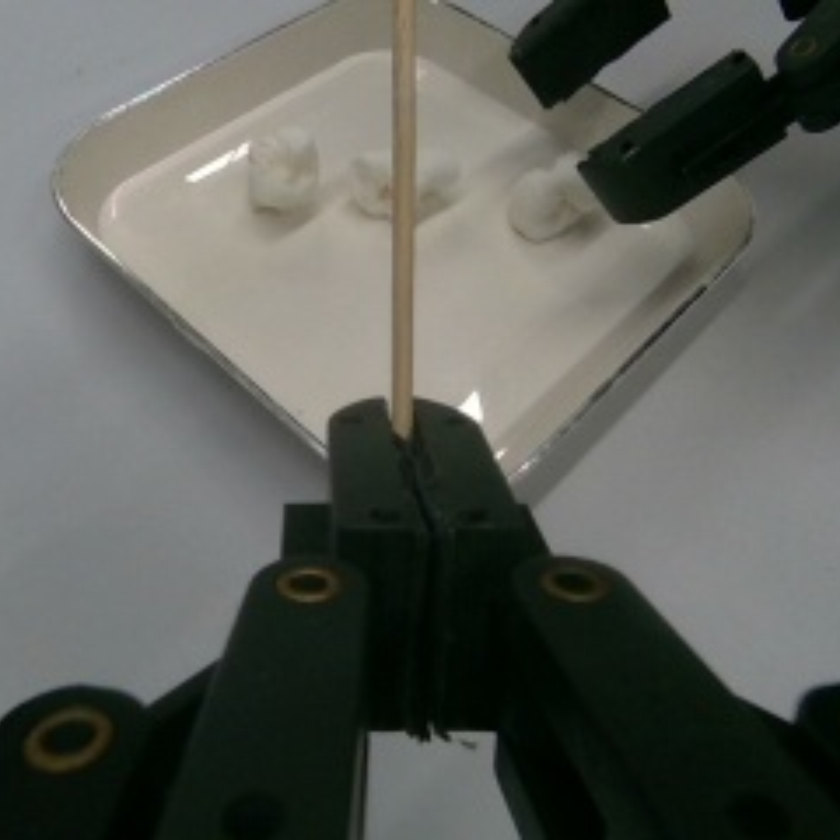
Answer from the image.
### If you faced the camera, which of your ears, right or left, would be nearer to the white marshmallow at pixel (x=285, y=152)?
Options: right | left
right

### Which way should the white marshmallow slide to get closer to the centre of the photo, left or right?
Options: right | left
right

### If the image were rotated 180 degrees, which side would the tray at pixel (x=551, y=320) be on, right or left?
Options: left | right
left

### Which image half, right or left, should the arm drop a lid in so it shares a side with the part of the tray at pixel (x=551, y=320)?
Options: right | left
right

